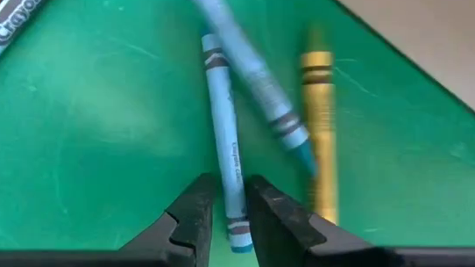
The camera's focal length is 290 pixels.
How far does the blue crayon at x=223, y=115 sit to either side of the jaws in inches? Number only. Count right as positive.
-0.2
